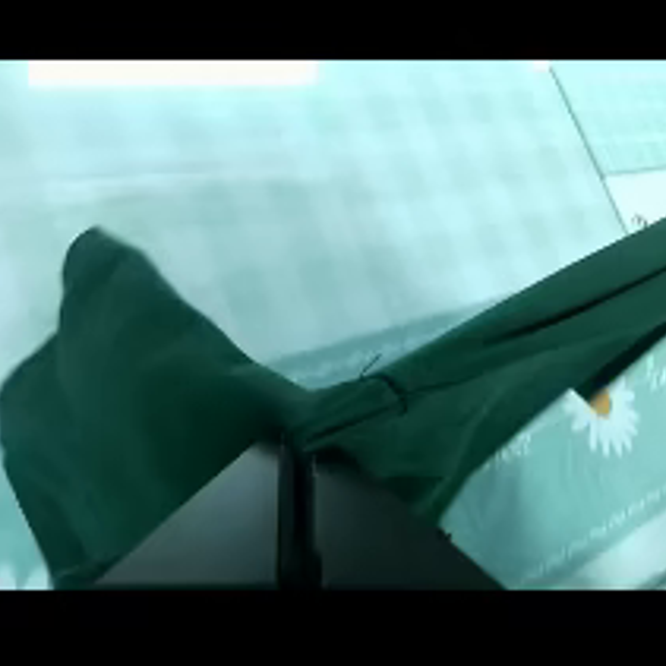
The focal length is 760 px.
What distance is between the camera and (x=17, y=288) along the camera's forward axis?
0.53m

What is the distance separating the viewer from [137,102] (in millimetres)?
639

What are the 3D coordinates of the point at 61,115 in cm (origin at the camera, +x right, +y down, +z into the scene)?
(-21.6, -17.4, 59.8)

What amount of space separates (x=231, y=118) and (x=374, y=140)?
0.15 meters

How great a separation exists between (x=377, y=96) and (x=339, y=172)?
4.64 inches

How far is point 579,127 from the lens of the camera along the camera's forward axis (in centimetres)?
94.4

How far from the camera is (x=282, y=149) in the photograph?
2.287 feet

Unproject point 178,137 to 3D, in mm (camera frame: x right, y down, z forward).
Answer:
(-132, -168, 645)

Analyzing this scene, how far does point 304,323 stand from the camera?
25.12 inches

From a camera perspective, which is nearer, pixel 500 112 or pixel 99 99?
pixel 99 99

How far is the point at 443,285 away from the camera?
2.410 ft

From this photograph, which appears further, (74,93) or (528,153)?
(528,153)

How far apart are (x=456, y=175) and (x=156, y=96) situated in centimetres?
32.1

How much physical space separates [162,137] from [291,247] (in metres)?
0.14

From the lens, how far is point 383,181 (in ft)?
2.45

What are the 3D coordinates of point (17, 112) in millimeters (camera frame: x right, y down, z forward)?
(-245, -172, 581)

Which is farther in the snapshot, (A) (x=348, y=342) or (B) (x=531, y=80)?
(B) (x=531, y=80)

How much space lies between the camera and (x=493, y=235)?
0.80 m

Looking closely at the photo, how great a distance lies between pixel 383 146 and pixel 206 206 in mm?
219

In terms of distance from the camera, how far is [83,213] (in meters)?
0.58

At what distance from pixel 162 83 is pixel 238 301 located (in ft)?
0.69
